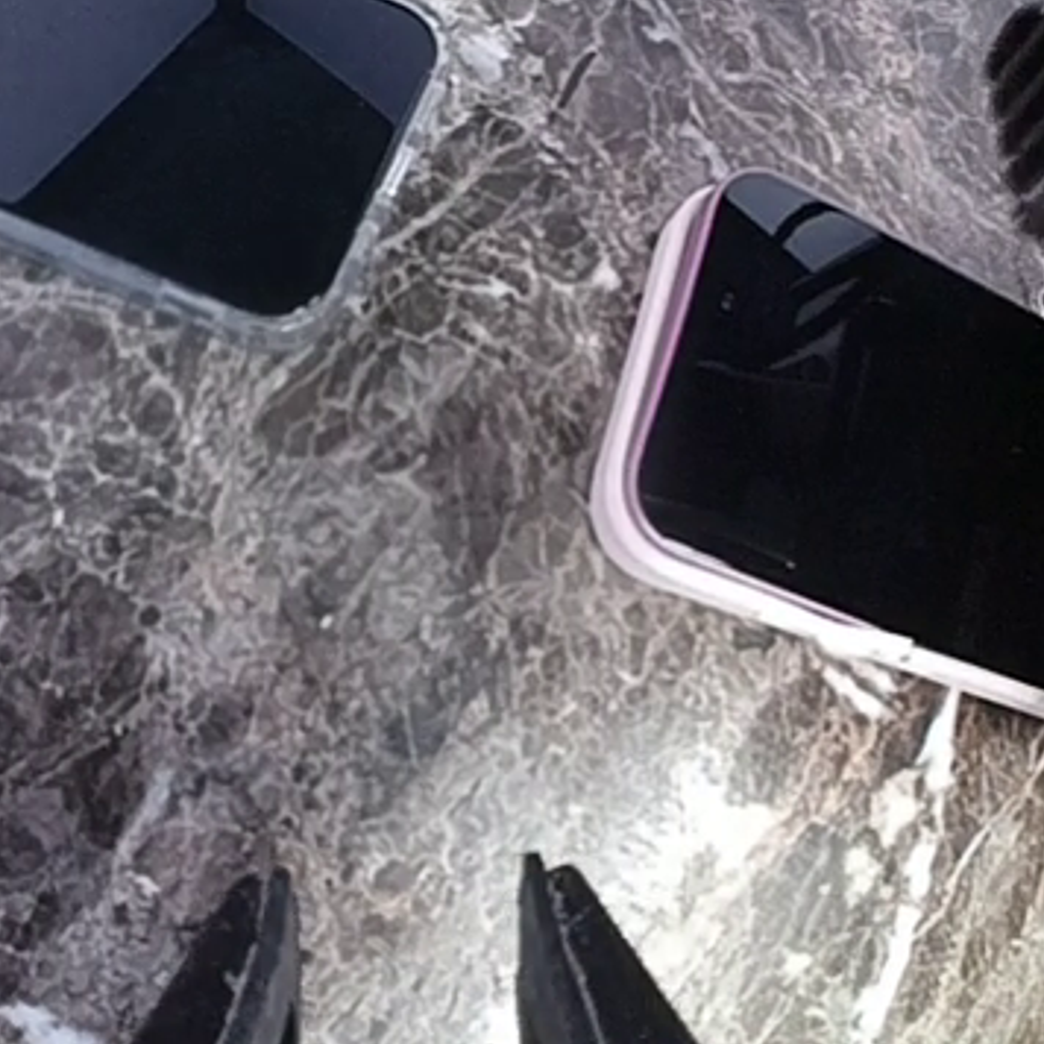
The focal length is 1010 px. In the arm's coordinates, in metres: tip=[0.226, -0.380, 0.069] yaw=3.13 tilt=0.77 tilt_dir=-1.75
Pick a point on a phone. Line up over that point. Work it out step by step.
Phone: at (863, 456)
Going straight down, the gripper lands at: (354, 847)
Error right in the picture ≈ 0.086 m
Error up in the picture ≈ 0.060 m
Picture right, in the arm's axes = (cos(yaw), sin(yaw)) = (cos(3.13), sin(3.13)) = (-1.000, 0.012)
Picture up, in the arm's axes = (-sin(yaw), cos(yaw)) = (-0.012, -1.000)
Move = error right × picture right + error up × picture up = 0.086 × (-1.000, 0.012) + 0.060 × (-0.012, -1.000) = (-0.087, -0.059) m
Target = tip + move = (0.226, -0.380) + (-0.087, -0.059) = (0.139, -0.439) m
Distance to move = √((-0.087)² + (-0.059)²) = 0.105 m
Lined up already (within 0.02 m)? 0.105 ≥ 0.02, so no
